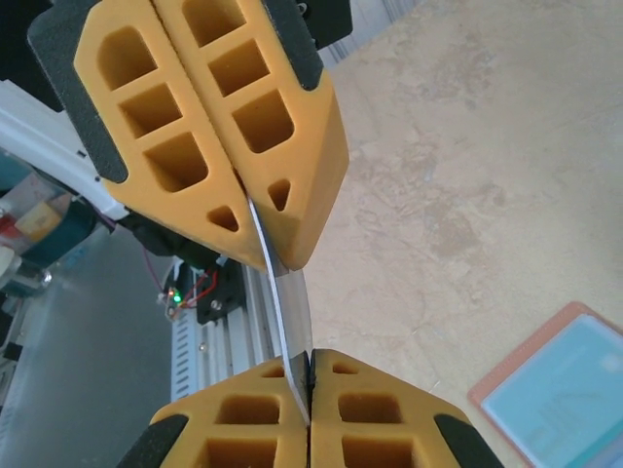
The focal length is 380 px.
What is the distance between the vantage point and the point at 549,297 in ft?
0.937

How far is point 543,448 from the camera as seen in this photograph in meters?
0.235

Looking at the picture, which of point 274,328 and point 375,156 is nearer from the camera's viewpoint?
point 274,328

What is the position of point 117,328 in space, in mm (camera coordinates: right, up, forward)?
(-289, -145, 575)

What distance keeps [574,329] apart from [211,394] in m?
0.280

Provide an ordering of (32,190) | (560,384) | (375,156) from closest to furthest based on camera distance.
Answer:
(560,384)
(375,156)
(32,190)

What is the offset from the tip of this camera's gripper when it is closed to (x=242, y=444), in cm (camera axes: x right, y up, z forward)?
(-1.1, 0.1, -3.5)

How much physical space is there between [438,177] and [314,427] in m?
0.378

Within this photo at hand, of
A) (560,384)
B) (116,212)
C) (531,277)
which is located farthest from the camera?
(116,212)

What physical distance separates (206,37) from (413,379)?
0.296 meters

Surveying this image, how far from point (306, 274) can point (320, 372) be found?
1.151ft

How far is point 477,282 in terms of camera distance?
0.322 m

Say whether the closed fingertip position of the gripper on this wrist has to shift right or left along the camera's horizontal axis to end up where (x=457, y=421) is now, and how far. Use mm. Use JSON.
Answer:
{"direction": "right", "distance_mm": 23}

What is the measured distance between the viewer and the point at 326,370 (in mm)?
80

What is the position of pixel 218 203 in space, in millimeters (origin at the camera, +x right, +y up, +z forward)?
(-18, 6, 78)

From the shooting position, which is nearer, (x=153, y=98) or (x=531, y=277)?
(x=153, y=98)

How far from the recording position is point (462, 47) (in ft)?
1.623

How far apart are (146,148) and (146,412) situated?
46.2 cm

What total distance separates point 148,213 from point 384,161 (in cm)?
40.8

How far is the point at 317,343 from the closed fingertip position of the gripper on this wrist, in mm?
287

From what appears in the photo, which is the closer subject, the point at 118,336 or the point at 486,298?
the point at 486,298

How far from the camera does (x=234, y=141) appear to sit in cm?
7.7

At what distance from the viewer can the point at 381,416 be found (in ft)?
0.239

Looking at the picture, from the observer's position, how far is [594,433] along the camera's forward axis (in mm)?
226

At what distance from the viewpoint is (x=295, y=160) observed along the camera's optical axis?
0.077m

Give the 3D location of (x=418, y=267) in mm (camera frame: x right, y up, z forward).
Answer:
(102, -34, 359)

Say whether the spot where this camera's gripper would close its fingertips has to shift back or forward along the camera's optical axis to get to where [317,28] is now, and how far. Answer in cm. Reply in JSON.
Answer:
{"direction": "forward", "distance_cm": 3.6}
